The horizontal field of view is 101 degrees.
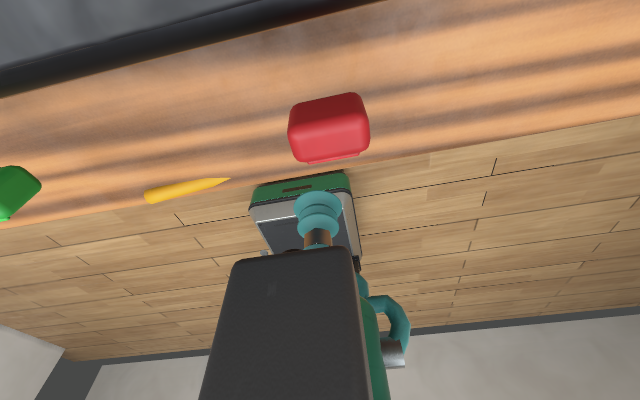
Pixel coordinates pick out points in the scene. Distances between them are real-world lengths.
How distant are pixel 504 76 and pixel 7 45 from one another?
337 millimetres

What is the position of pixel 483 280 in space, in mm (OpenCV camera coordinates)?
(1276, 628, 2061)

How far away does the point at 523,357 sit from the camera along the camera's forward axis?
2520 millimetres

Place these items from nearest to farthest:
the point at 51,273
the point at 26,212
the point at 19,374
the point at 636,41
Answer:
the point at 636,41, the point at 26,212, the point at 51,273, the point at 19,374

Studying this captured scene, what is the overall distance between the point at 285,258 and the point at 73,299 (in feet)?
9.77

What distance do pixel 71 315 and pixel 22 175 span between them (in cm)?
306.7

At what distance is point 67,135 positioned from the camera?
0.27m

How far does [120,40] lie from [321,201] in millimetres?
126

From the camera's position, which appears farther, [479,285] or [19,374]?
[19,374]

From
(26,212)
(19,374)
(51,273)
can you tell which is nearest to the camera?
(26,212)

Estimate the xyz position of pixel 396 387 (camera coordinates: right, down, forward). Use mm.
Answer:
(741, 1816, 2557)

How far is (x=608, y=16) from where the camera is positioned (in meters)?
0.21

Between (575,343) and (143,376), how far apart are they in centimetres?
462.3

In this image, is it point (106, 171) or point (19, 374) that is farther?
point (19, 374)

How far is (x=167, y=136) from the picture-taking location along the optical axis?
0.904 ft

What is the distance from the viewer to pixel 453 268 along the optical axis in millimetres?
1933

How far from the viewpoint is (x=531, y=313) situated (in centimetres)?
250.7

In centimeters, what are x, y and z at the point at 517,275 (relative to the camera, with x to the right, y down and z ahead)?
(151.1, 57.7, 202.0)

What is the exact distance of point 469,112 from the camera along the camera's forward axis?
26.4cm

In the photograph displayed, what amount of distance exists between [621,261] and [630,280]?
15.91 inches

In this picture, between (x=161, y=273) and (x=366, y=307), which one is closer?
(x=366, y=307)

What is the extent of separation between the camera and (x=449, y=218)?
1555mm

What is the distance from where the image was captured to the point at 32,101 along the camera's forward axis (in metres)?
0.25
